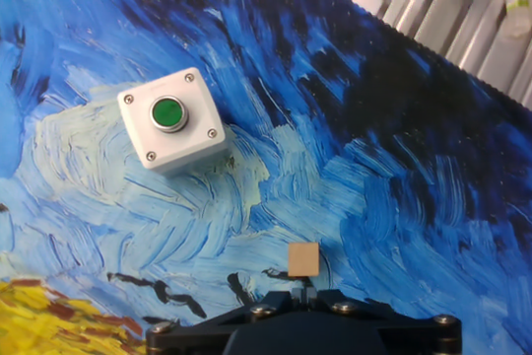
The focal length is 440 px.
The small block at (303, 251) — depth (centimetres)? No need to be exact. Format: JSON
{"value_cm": 41}
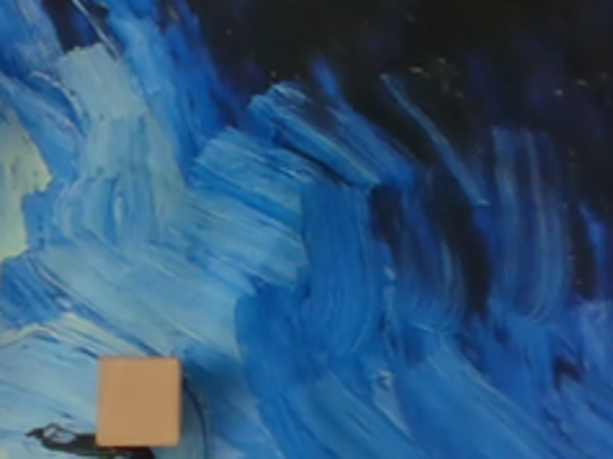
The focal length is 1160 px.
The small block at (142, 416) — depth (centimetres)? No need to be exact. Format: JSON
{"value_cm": 40}
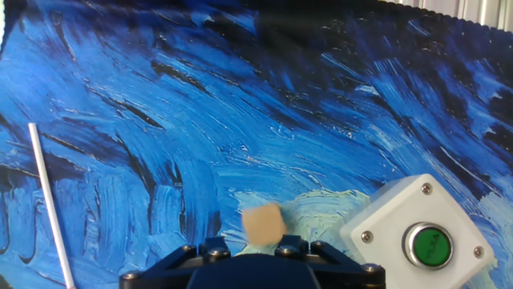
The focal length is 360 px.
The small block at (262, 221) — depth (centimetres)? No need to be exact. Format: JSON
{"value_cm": 27}
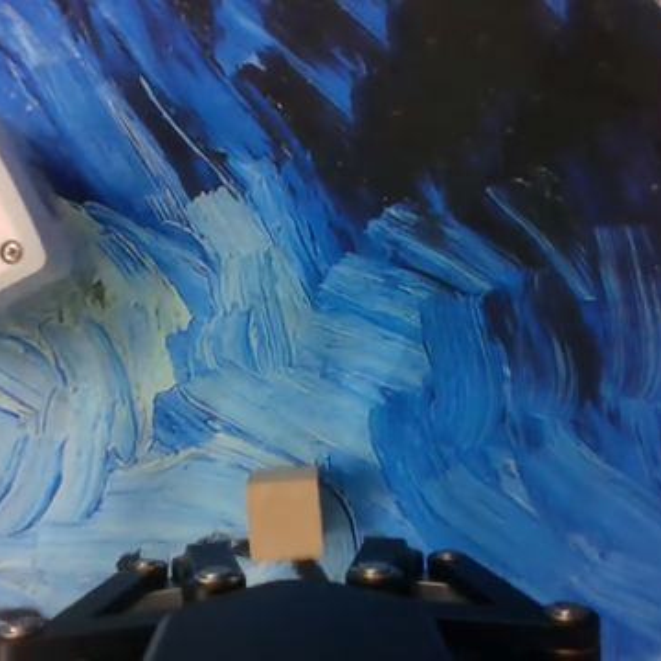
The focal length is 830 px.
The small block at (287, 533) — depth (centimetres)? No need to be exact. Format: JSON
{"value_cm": 32}
